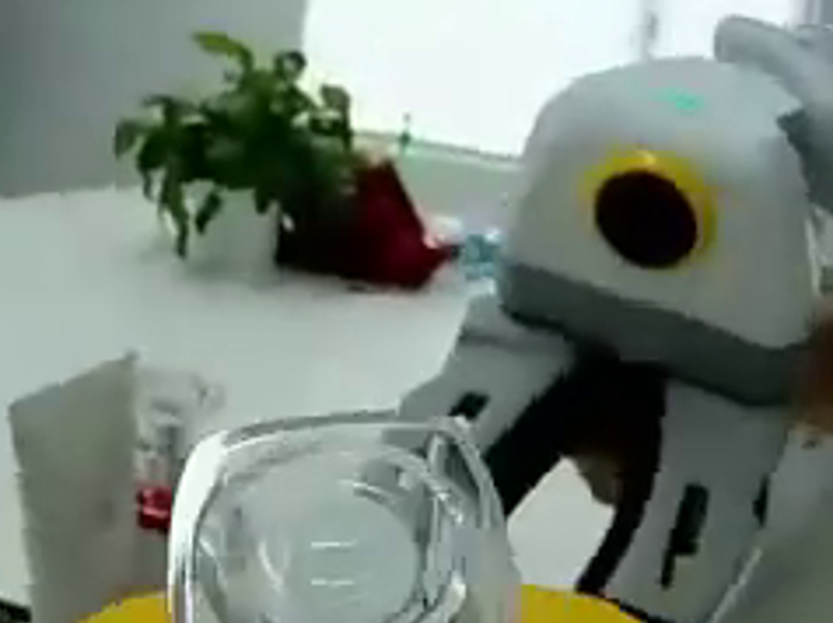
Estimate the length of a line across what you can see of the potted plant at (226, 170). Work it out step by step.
True size ≈ 30.2 cm
Edges: (171, 236), (303, 81)
Size in the image = √((303 - 171)² + (236 - 81)²) = 204 px
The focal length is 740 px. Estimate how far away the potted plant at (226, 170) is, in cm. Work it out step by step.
Distance from the camera = focal length × true size / size in the image = 740 × 30.2 / 204 = 109.5 cm
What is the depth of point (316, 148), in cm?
104.7
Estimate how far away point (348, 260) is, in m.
1.169
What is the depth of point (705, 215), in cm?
13.5
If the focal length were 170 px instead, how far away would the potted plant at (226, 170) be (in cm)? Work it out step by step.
Distance from the camera = focal length × true size / size in the image = 170 × 30.2 / 204 = 25.2 cm
